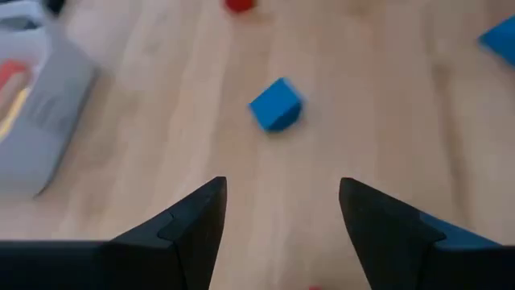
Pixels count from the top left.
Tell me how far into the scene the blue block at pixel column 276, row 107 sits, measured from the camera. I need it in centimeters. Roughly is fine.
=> It's about 21 cm away.
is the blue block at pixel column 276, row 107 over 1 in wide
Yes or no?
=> yes
